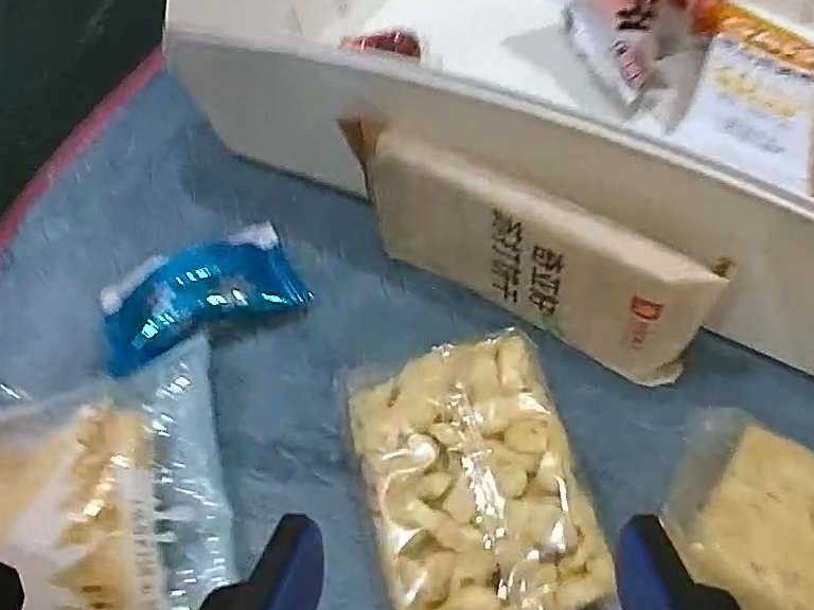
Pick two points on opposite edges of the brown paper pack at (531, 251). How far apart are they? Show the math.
True span ~ 12.2 cm
Endpoints: (362, 163), (694, 337)
Apparent span = sqrt((694 - 362)**2 + (337 - 163)**2) = 375 px
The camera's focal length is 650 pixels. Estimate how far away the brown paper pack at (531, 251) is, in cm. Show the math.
Depth = focal length * true span / apparent span = 650 * 12.2 / 375 = 21.1 cm
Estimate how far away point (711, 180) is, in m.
0.151
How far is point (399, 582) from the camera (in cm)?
16.9
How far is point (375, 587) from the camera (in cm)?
19.3
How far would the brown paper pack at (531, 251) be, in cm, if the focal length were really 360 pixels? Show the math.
Depth = focal length * true span / apparent span = 360 * 12.2 / 375 = 11.7 cm
